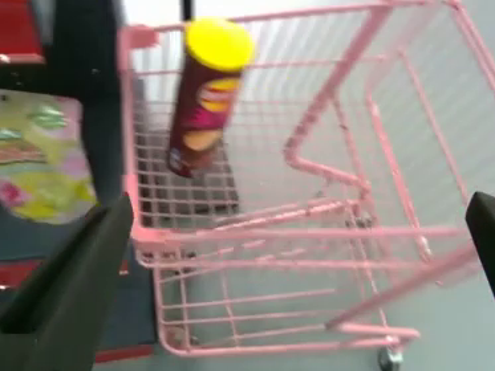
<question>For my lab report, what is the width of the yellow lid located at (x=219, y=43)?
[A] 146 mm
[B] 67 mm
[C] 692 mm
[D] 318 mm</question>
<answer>B</answer>
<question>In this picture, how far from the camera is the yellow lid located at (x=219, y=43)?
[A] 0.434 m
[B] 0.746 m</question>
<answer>A</answer>
